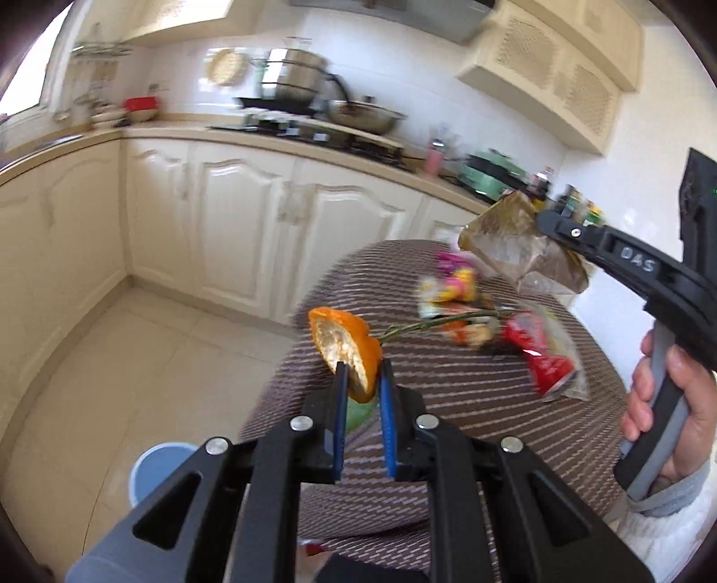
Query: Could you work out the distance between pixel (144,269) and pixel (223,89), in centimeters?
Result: It's about 101.3 cm.
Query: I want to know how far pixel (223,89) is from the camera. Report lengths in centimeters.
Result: About 100.9 cm.
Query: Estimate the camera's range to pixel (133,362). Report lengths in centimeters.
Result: The depth is 77.2 cm.
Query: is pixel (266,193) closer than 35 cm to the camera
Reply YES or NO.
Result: NO
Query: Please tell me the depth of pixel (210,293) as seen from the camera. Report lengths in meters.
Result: It's about 1.046 m away.
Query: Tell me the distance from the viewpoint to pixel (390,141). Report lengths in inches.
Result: That's 32.7 in.
